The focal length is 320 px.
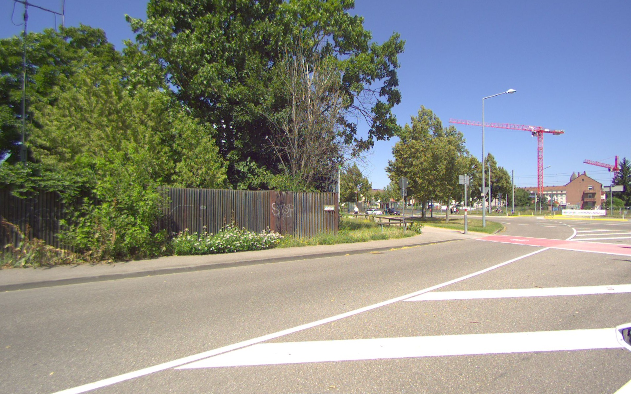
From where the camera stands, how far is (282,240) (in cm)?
1181

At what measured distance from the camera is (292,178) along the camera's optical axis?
46.0 feet

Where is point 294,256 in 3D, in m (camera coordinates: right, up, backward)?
(-0.72, -1.69, -10.00)

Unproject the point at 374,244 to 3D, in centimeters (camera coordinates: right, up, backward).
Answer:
(214, -165, -1229)

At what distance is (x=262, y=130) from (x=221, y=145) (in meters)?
3.60

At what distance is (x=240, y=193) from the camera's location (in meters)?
11.7

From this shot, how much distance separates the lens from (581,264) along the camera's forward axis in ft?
27.1

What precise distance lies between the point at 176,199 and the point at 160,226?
37.2 inches

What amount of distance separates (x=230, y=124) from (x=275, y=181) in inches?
191

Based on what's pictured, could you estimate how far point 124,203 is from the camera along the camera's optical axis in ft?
30.2

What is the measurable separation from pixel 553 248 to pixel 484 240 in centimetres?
293

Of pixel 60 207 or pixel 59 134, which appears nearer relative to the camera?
pixel 60 207

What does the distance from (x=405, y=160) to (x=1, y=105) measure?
117 ft

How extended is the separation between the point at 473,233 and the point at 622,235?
686cm

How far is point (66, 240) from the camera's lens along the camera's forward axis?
28.2 ft

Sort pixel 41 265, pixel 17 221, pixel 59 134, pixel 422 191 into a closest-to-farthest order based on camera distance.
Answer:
1. pixel 41 265
2. pixel 17 221
3. pixel 59 134
4. pixel 422 191

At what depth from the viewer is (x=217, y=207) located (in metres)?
11.2

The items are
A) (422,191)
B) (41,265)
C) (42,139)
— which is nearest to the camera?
(41,265)

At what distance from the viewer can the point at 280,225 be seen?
12637mm

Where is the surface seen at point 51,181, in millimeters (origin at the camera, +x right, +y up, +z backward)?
(-6805, 433, -8254)

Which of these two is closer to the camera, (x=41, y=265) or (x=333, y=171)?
(x=41, y=265)

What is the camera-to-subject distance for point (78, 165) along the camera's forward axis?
908 centimetres

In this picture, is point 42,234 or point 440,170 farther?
point 440,170
